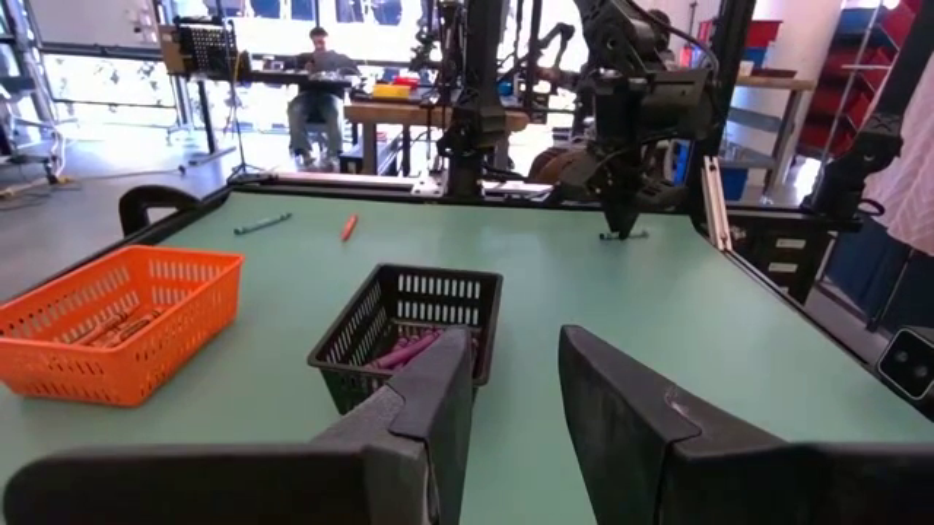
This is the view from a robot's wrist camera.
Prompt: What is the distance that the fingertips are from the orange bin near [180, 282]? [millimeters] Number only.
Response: 424

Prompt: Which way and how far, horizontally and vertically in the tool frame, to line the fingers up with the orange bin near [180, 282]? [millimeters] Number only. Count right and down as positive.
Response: [-278, 105]

